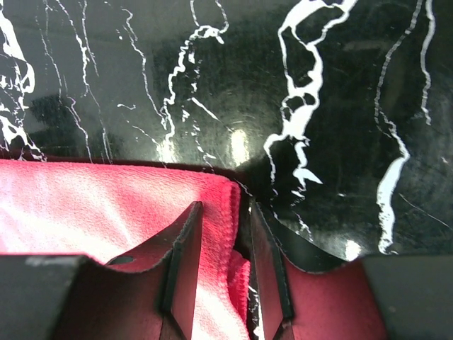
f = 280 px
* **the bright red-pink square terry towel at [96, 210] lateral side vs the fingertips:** left
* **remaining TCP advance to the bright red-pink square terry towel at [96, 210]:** 0.7 in
